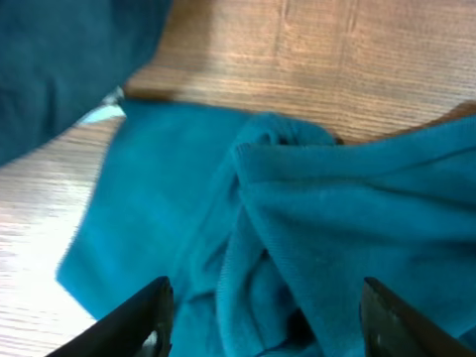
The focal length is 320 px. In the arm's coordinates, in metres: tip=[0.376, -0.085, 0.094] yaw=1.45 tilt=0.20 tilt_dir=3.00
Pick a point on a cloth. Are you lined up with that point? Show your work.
Cloth: pixel (47, 54)
Going straight down, the gripper lands at: (267, 190)
Error right in the picture ≈ -0.080 m
Error up in the picture ≈ 0.070 m
Picture right, in the arm's axes = (cos(yaw), sin(yaw)) = (cos(1.45), sin(1.45)) = (0.121, 0.993)
Picture up, in the arm's axes = (-sin(yaw), cos(yaw)) = (-0.993, 0.121)
Move = error right × picture right + error up × picture up = -0.080 × (0.121, 0.993) + 0.070 × (-0.993, 0.121) = (-0.079, -0.071) m
New position = tip + move = (0.376, -0.085) + (-0.079, -0.071) = (0.297, -0.156) m
Distance to move = √((-0.079)² + (-0.071)²) = 0.106 m
Lined up (within 0.02 m)? 0.106 ≥ 0.02, so no
